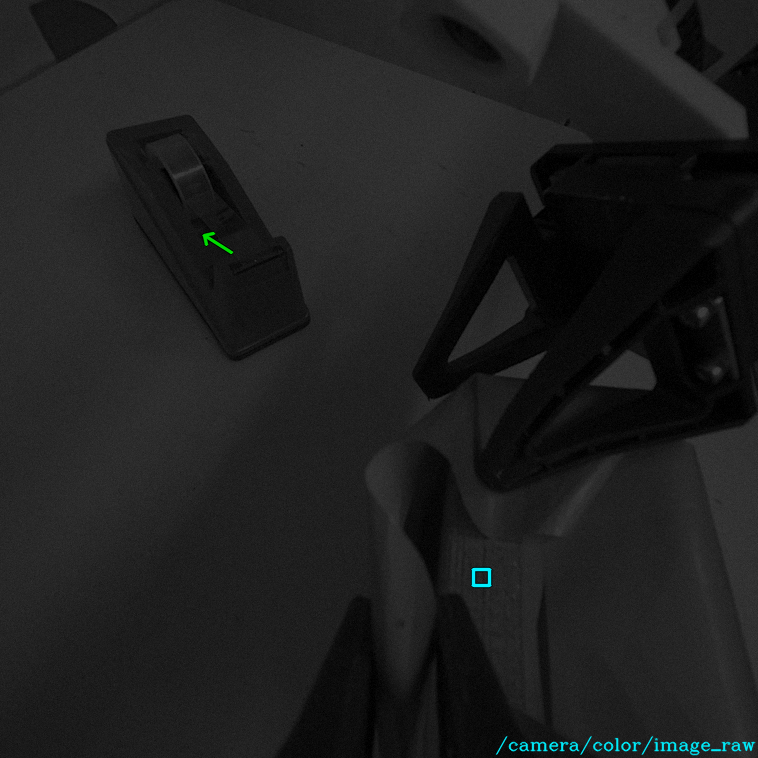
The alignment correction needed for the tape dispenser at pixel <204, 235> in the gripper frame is 12.6 cm left and 4.4 cm up.
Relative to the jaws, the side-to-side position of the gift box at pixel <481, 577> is 2.1 cm right.
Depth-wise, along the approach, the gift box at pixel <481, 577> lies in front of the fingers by 2.1 cm.
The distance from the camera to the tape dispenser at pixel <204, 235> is 26.6 cm.
